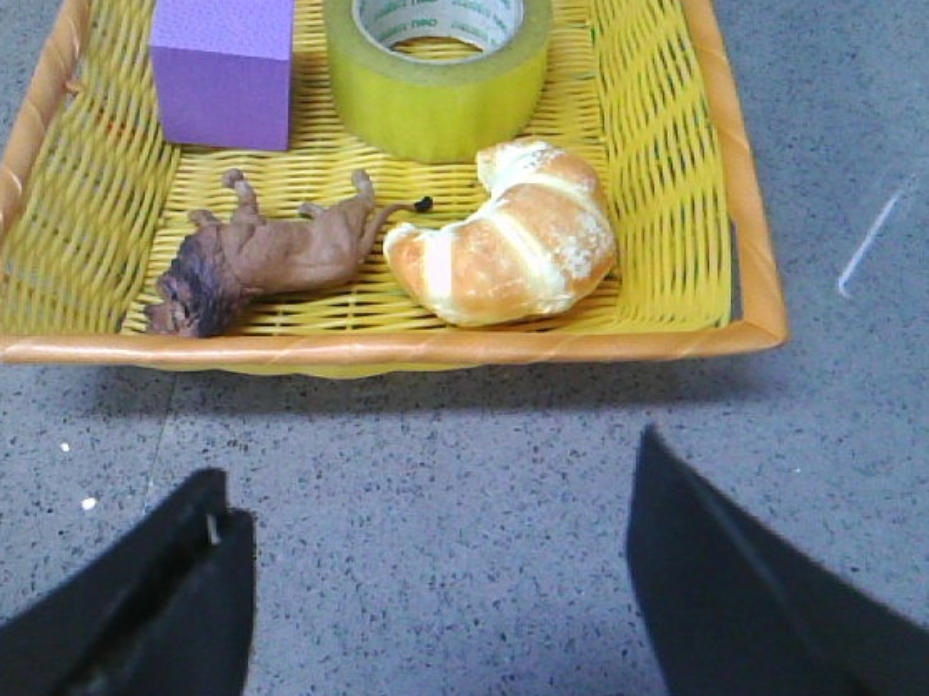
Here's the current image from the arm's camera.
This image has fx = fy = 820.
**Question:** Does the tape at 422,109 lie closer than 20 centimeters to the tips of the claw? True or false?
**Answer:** False.

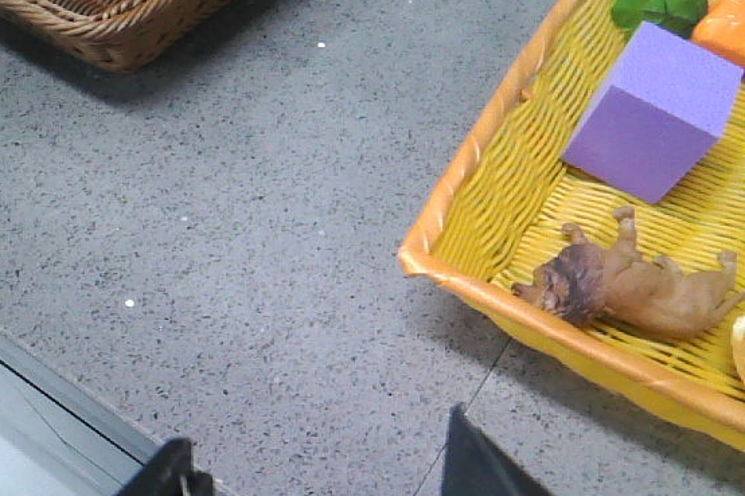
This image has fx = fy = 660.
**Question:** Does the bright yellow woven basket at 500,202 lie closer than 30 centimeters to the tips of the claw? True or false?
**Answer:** True.

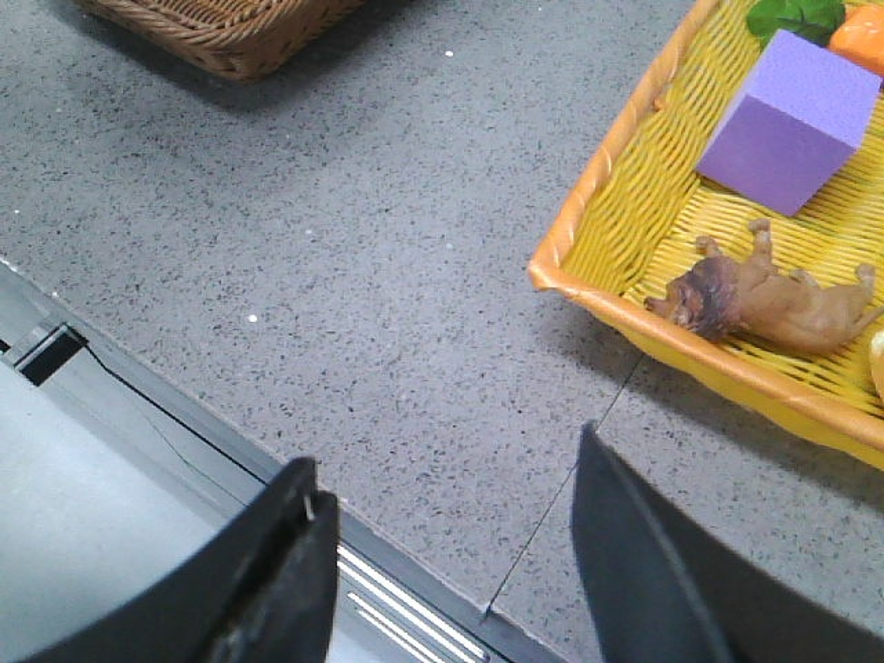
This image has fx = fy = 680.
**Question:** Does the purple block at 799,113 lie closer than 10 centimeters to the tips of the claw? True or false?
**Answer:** False.

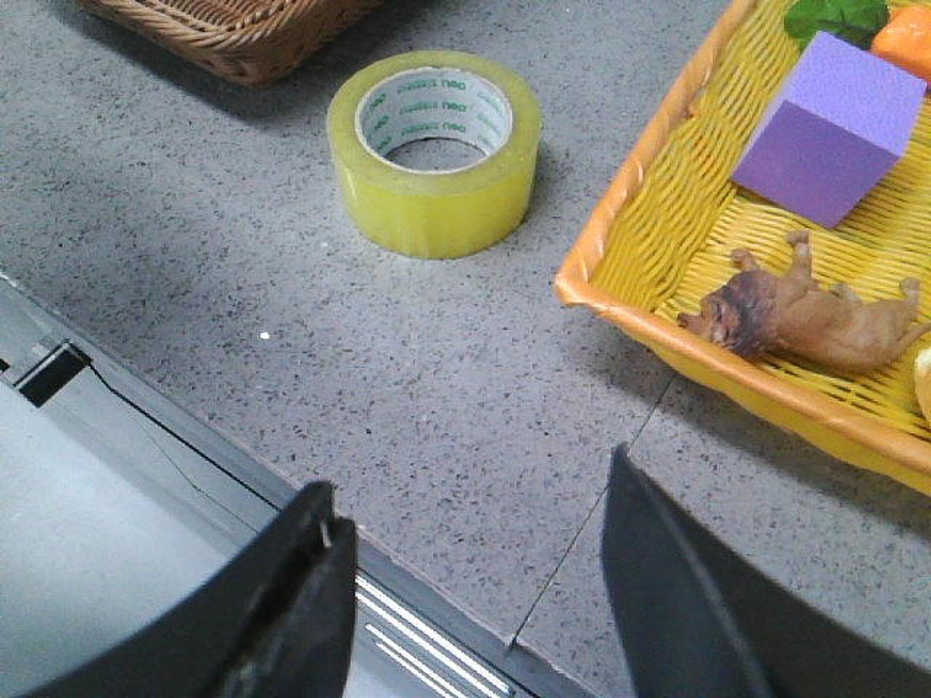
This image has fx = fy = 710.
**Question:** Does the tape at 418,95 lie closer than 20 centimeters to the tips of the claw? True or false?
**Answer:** False.

